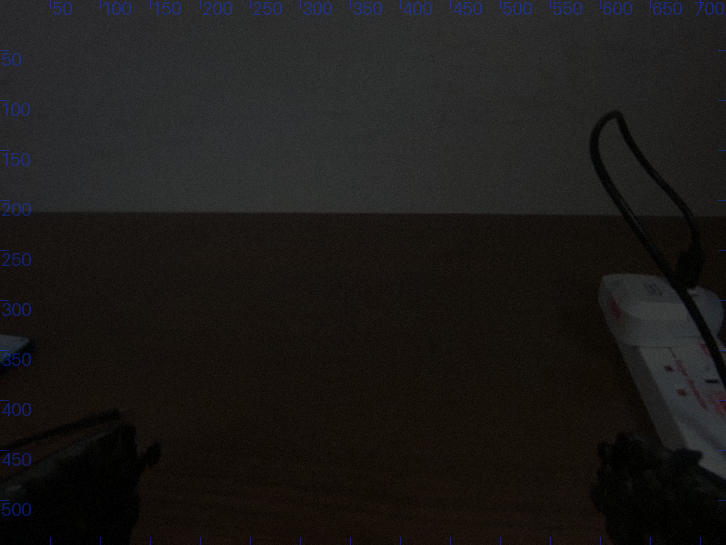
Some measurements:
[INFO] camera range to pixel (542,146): 56.0 centimeters
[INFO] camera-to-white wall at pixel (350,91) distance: 56.1 centimeters
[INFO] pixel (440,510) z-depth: 26.6 centimeters
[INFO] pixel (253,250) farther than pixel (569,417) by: 24.0 centimeters
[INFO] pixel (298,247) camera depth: 55.9 centimeters
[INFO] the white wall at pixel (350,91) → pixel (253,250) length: 21.2 centimeters
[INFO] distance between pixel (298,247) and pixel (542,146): 30.4 centimeters
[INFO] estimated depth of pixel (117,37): 56.7 centimeters
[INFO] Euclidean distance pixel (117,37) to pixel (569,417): 60.8 centimeters
